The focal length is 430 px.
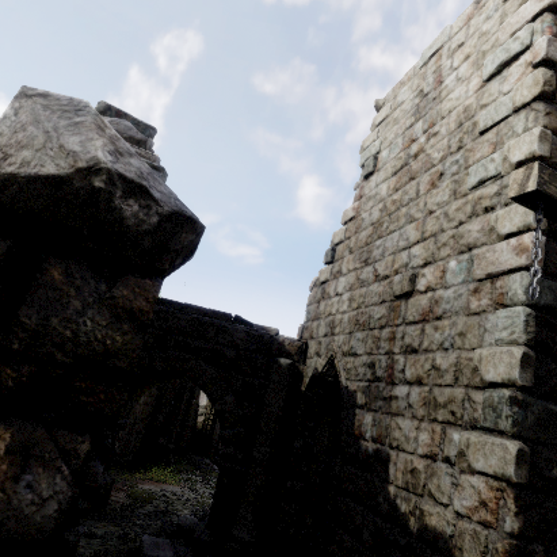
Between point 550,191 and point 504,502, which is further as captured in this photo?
point 504,502

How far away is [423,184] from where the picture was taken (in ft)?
23.0

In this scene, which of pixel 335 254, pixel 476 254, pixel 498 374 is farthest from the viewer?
pixel 335 254

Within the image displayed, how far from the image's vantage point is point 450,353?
5258 mm

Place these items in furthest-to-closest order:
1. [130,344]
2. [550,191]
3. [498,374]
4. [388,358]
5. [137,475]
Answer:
[137,475], [388,358], [498,374], [550,191], [130,344]

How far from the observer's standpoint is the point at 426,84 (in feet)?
26.2

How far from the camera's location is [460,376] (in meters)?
5.00

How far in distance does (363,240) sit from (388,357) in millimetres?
2721

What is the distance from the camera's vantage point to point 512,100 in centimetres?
552

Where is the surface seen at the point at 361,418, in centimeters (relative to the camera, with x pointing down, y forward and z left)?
(209, 660, -121)

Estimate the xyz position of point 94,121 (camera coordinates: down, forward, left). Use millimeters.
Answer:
(-502, 1339, 591)

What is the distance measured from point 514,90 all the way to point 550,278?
2444 millimetres

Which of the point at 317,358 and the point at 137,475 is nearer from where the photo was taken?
the point at 317,358

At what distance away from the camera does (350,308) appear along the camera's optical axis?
318 inches

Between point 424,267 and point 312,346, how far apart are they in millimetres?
3571

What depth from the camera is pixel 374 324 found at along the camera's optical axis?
7.08 m

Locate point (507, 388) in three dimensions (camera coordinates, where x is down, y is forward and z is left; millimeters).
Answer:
(1055, 4377, -2172)

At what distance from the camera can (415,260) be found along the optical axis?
6558mm

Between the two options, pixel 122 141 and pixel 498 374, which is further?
pixel 498 374

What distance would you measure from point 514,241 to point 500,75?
264cm

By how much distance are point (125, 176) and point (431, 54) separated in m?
8.37

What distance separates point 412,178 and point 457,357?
341cm

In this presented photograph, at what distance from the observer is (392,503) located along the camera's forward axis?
538 centimetres
